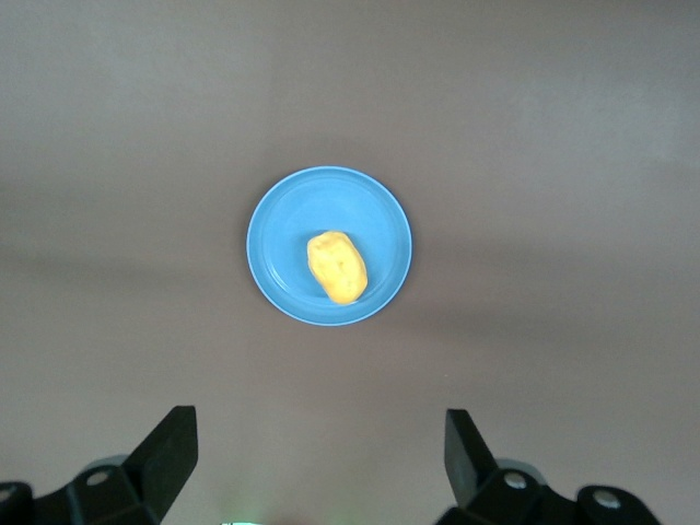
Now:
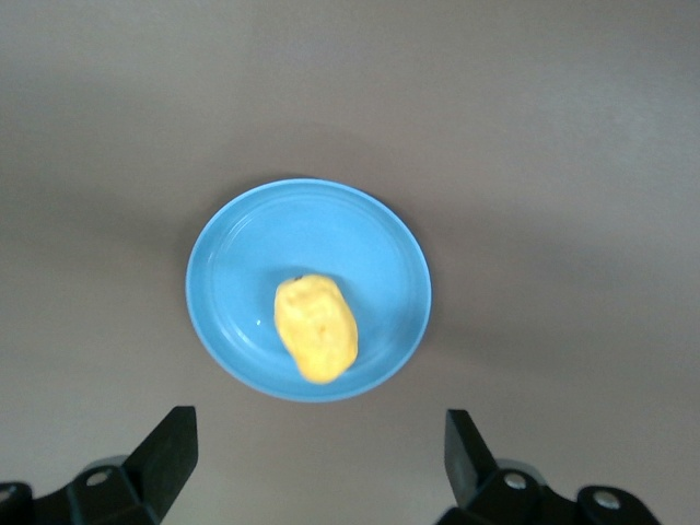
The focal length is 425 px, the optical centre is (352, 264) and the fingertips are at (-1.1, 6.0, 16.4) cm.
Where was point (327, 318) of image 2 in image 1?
[343, 254]
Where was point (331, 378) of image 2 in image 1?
[352, 299]
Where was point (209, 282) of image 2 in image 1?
[260, 245]
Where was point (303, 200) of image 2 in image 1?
[320, 182]
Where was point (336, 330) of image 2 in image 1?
[350, 263]
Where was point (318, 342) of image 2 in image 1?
[339, 272]
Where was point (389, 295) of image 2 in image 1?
[384, 242]
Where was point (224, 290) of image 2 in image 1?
[271, 251]
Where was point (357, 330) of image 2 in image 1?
[365, 266]
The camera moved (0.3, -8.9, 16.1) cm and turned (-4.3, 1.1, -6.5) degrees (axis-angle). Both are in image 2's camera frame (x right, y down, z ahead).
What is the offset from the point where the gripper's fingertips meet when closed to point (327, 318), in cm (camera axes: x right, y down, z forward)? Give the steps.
In image 1: (343, 254)
Lens distortion: small
With the camera's turn undone = (343, 254) rotated by (4.3, -1.1, 6.5) degrees = (338, 221)
Parallax in y = 221 - 318 = -97 px
Pixels from centre = 221 - 264 = -43 px
Depth = (focal length × move down - pixels from centre × move ahead) / parallax = (425 × (-8.9) - (-43) × 16.1) / (-97) = (-3782.5 - (-692.3)) / (-97) = -3090.2 / (-97) = 31.9 cm
Right of the camera = (x - centre x) × depth / focal length = (327 - 352) × 31.9 / 425 = -1.9 cm
Down from the camera = (y - centre y) × depth / focal length = (318 - 264) × 31.9 / 425 = 4.1 cm
From the fingertips = (right, down, depth) - fingertips = (-1.9, 4.1, 31.9) - (-1.1, 6.0, 16.4) = (-0.8, -1.9, 15.5) cm
Between the fingers? no
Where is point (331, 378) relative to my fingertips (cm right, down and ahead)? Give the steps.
In image 1: (352, 299)
Lens distortion: small
With the camera's turn undone = (352, 299) rotated by (4.3, -1.1, 6.5) degrees = (342, 266)
Parallax in y = 266 - 378 = -112 px
Pixels from centre = 266 - 264 = 2 px
Depth = (focal length × move down - pixels from centre × move ahead) / parallax = (425 × (-8.9) - 2 × 16.1) / (-112) = (-3782.5 - 32.2) / (-112) = -3814.7 / (-112) = 34.1 cm
Right of the camera = (x - centre x) × depth / focal length = (331 - 352) × 34.1 / 425 = -1.7 cm
Down from the camera = (y - centre y) × depth / focal length = (378 - 264) × 34.1 / 425 = 9.1 cm
From the fingertips = (right, down, depth) - fingertips = (-1.7, 9.1, 34.1) - (-1.1, 6.0, 16.4) = (-0.6, 3.1, 17.7) cm
Between the fingers? no
